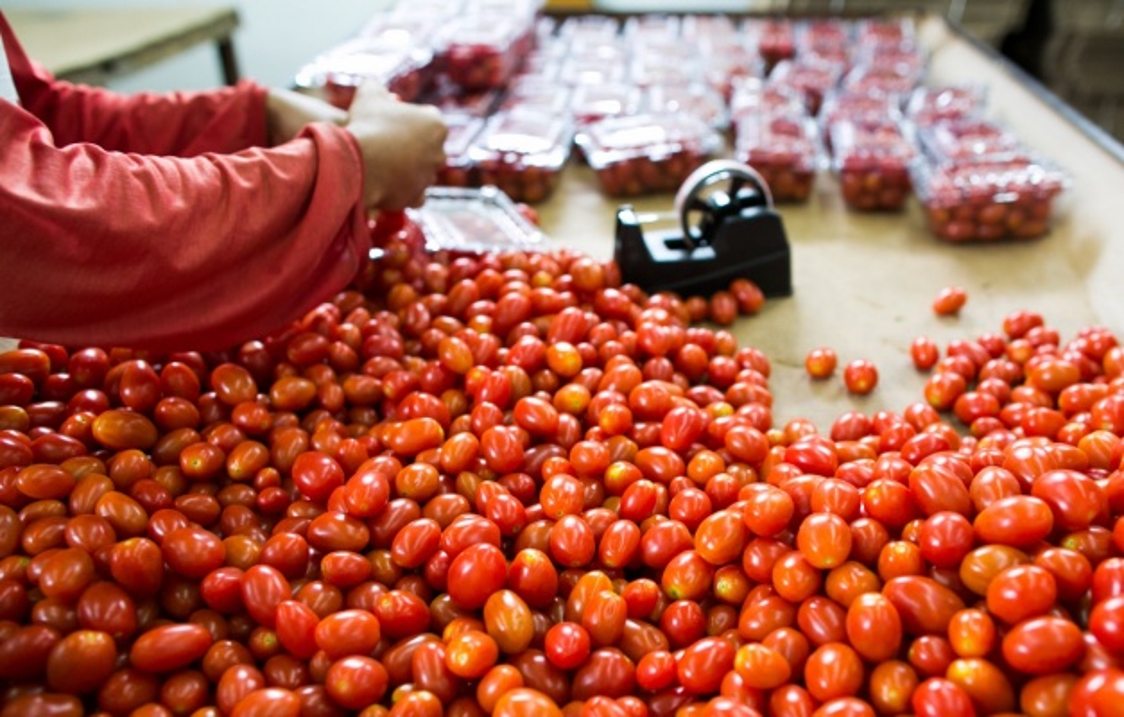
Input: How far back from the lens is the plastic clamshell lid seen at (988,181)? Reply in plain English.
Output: Looking through the camera, the plastic clamshell lid seen at (988,181) is about 1.3m away.
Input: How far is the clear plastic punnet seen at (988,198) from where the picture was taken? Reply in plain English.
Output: The distance between the lens and the clear plastic punnet seen at (988,198) is 1.3m.
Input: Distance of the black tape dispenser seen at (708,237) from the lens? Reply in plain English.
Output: The black tape dispenser seen at (708,237) appears at a camera distance of 1.2m.
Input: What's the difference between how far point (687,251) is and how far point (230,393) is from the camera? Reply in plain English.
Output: The depth of point (687,251) exceeds that of point (230,393) by 0.2m.
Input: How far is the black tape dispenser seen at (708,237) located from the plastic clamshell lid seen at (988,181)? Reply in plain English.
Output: The plastic clamshell lid seen at (988,181) lies at a distance from the black tape dispenser seen at (708,237) of about 0.3m.
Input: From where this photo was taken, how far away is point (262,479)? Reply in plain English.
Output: The range from the camera to point (262,479) is 1.0m.
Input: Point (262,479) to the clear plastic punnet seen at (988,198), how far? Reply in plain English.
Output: From point (262,479) to the clear plastic punnet seen at (988,198) it is 0.8m.
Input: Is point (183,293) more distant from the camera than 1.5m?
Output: no
